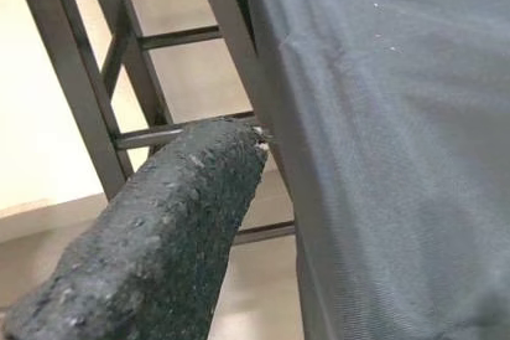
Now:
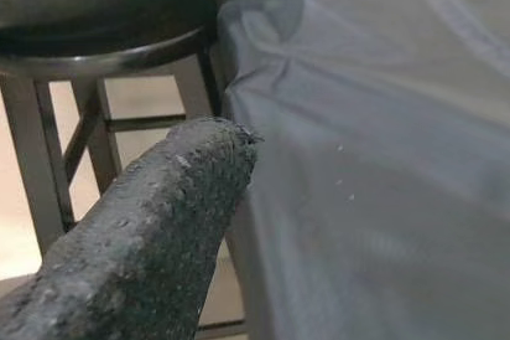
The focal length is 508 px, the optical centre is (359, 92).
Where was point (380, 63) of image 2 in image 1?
out of view
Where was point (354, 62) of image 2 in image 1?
out of view
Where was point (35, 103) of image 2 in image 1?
[63, 14]
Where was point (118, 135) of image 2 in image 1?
[152, 53]
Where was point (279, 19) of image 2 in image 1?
out of view
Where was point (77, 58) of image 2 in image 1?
out of view
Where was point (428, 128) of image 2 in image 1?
out of view
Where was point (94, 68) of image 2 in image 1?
out of view
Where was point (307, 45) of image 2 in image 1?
out of view
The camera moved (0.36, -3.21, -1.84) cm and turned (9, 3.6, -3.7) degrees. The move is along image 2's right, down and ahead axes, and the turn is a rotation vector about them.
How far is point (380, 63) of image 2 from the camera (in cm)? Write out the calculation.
Same point in image 1: out of view, so can't triangulate
Estimated depth ≈ 32.7 cm
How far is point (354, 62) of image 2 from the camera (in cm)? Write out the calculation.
Same point in image 1: out of view, so can't triangulate
Estimated depth ≈ 32.8 cm
